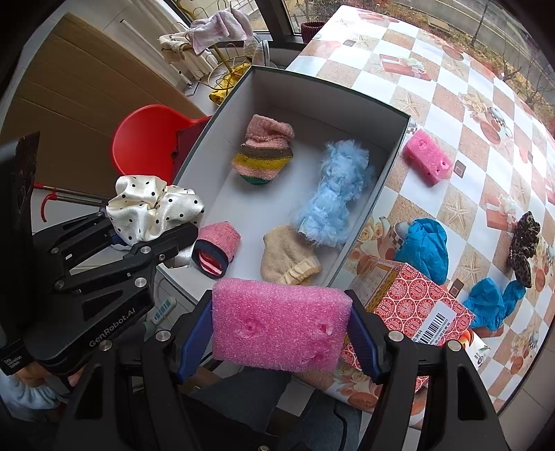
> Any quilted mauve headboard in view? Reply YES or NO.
NO.
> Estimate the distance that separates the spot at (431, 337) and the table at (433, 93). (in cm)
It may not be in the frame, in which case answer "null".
37.8 cm.
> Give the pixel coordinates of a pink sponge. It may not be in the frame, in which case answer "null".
(277, 329)
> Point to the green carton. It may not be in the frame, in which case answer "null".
null
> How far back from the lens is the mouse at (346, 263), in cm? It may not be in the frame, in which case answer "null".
null
